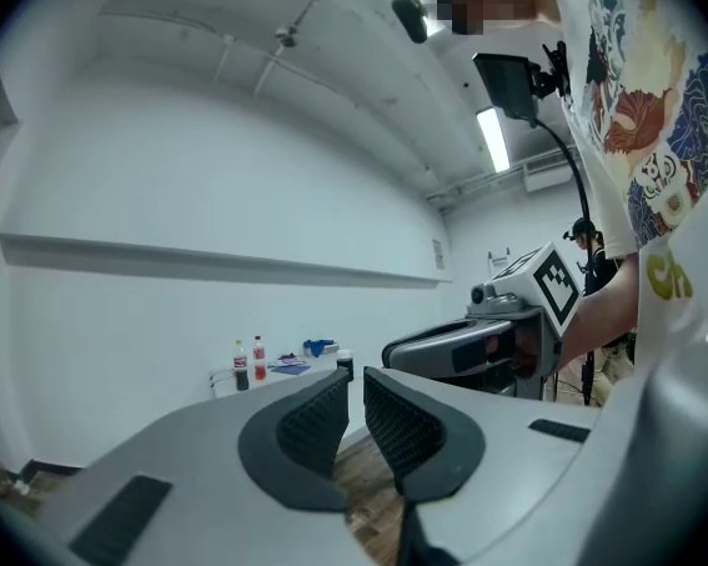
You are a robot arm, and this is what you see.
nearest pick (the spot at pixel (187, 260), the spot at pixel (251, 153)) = The spot at pixel (187, 260).
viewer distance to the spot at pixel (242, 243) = 1.14 meters.
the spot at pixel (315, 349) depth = 1.42 meters.
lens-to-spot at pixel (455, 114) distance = 1.66 meters.
